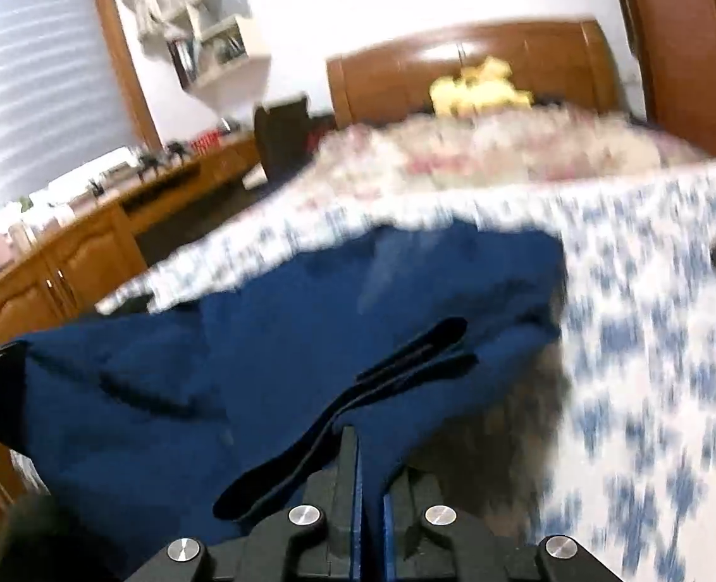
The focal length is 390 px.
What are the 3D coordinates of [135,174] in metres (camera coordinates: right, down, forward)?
(-1.105, -0.613, 1.677)

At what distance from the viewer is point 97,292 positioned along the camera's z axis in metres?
1.196

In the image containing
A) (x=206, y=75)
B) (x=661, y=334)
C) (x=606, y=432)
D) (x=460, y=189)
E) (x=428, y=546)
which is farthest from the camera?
(x=206, y=75)

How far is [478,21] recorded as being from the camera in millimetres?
1523

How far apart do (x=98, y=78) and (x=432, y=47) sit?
1729 millimetres

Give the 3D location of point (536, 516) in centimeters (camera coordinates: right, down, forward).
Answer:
(10.3, 12.7, 18.0)

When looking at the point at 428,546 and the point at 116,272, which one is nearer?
the point at 428,546

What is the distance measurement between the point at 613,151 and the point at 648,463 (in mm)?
864

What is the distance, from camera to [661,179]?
529mm

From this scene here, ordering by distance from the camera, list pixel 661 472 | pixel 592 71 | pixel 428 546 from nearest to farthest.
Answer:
pixel 428 546, pixel 661 472, pixel 592 71

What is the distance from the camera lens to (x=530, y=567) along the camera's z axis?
6.0 cm

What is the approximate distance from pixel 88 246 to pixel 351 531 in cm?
148.5

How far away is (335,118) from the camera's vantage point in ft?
6.429

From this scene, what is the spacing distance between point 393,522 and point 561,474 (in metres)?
0.182

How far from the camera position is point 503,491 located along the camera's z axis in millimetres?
204

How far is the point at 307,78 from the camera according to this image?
1.995 metres

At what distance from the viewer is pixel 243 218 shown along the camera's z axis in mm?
1103

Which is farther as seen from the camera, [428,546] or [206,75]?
[206,75]

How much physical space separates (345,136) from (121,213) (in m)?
1.020

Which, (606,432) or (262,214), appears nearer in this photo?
(606,432)

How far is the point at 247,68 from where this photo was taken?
2054mm

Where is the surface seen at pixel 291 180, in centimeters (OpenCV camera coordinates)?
(-25.1, -41.9, 142.8)

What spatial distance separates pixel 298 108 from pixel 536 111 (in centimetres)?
102.6
